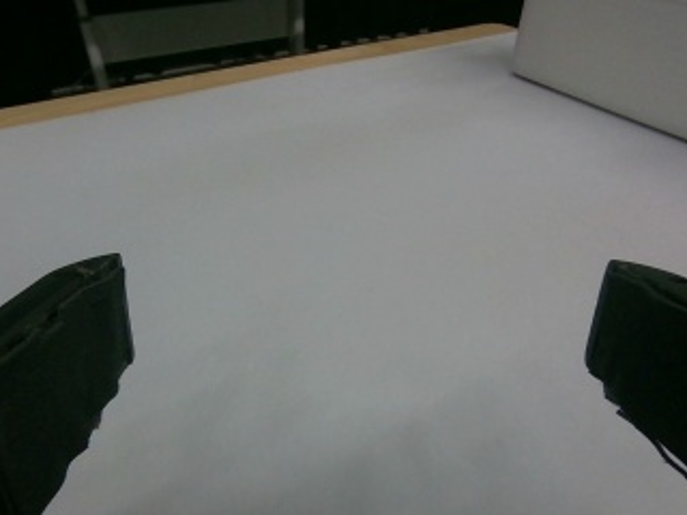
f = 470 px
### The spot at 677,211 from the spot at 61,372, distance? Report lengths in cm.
The distance is about 35.1 centimeters.

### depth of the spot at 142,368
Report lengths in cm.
It's about 18.9 centimeters away.

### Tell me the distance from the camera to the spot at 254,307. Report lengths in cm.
21.9 centimeters, roughly.

